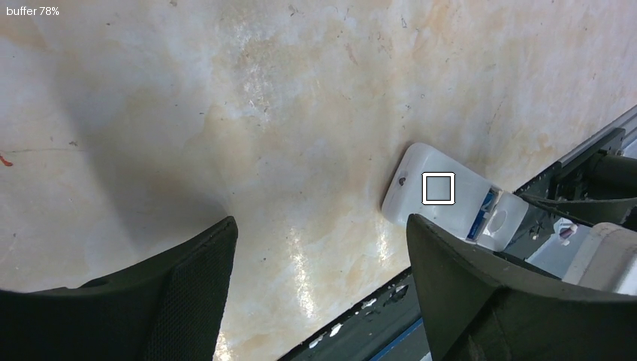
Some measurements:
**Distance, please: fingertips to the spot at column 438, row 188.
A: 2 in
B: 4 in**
B

